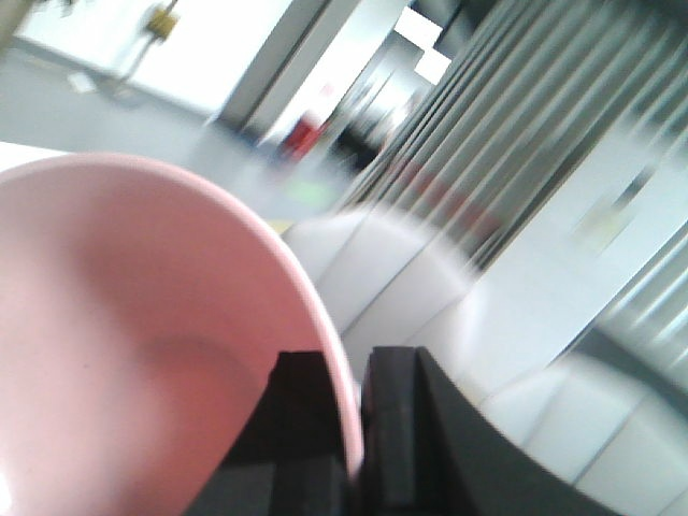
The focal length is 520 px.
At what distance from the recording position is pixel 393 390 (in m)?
0.104

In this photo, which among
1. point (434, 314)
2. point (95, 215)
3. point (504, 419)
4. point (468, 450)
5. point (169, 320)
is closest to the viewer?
point (468, 450)

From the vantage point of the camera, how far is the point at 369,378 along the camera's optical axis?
108 mm

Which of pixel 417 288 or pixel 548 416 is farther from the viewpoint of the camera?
pixel 417 288

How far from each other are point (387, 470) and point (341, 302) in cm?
102.1

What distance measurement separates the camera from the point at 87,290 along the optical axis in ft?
0.529

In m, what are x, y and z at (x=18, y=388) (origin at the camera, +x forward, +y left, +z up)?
(0.156, 0.097, -0.042)

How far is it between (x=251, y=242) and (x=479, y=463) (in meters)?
0.075

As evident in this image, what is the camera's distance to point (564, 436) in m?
0.971

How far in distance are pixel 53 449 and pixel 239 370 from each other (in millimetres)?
58

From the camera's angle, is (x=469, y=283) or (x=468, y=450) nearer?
(x=468, y=450)

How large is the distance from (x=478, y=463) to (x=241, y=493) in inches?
1.37

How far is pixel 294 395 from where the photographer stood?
0.334ft

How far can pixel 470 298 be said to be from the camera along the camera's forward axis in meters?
1.049

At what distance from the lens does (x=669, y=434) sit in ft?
3.126

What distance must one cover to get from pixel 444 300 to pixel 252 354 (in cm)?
92.5

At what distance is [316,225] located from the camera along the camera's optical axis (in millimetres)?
1055

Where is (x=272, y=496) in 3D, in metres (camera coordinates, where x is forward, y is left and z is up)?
(0.076, 0.011, -0.036)

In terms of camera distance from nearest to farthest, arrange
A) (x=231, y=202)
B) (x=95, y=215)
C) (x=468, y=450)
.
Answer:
(x=468, y=450) → (x=231, y=202) → (x=95, y=215)

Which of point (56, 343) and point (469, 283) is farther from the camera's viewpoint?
point (469, 283)

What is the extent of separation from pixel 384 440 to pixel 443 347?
93.3cm

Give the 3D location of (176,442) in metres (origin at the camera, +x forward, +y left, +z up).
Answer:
(0.167, 0.054, -0.062)

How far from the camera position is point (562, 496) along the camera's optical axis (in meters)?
0.071
